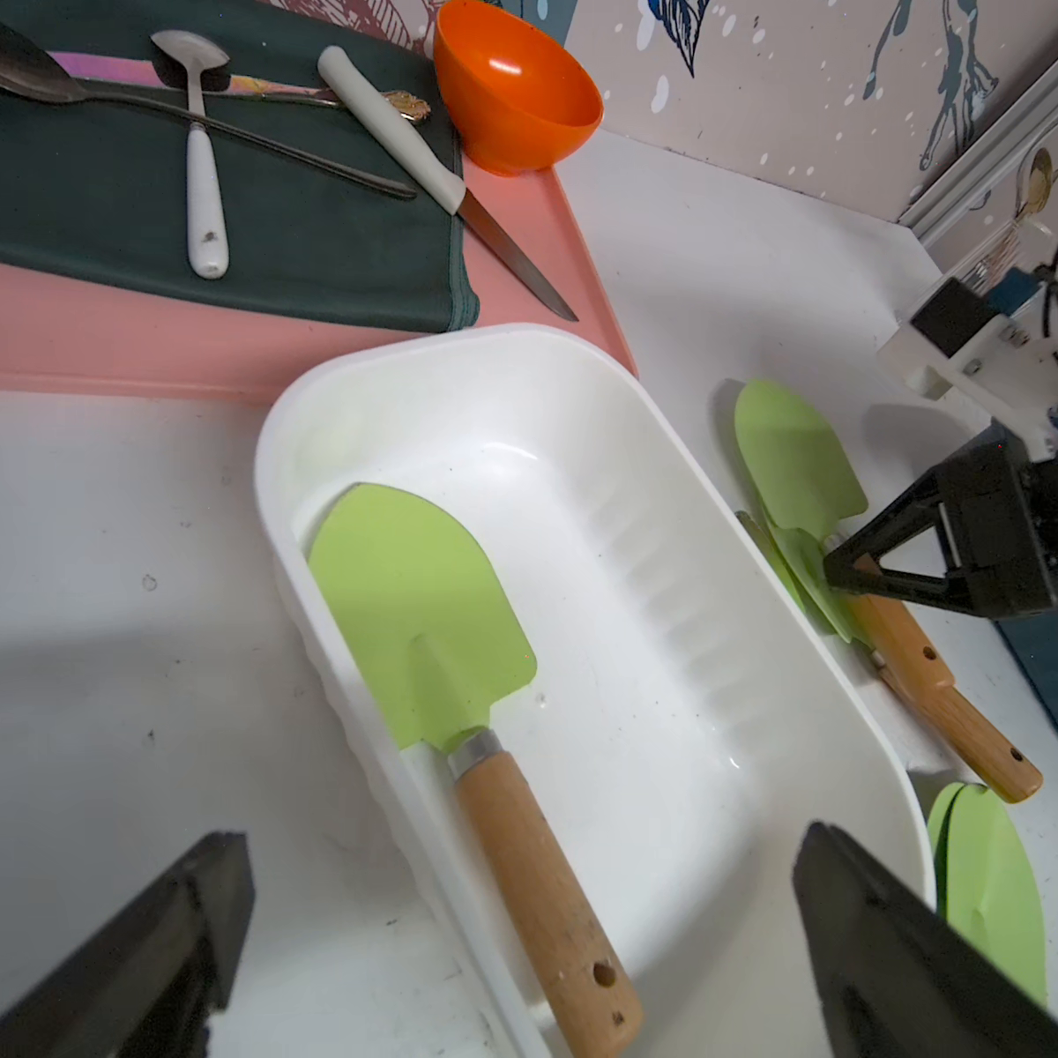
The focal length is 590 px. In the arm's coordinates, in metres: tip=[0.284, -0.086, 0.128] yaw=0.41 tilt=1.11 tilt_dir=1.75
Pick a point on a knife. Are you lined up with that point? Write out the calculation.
Knife: pixel (345, 78)
Where the gripper would land if it went straight down: (371, 897)
Gap right in the picture ≈ -0.073 m
Gap up in the picture ≈ 0.373 m
Picture right, in the arm's axes = (cos(yaw), sin(yaw)) = (cos(0.41), sin(0.41)) = (0.917, 0.399)
Picture up, in the arm's axes = (-sin(yaw), cos(yaw)) = (-0.399, 0.917)
Move = gap right × picture right + gap up × picture up = -0.073 × (0.917, 0.399) + 0.373 × (-0.399, 0.917) = (-0.216, 0.313) m
New position = tip + move = (0.284, -0.086) + (-0.216, 0.313) = (0.068, 0.227) m
Distance to move = √((-0.216)² + 0.313²) = 0.380 m
Lined up (within 0.02 m)? 0.380 ≥ 0.02, so no
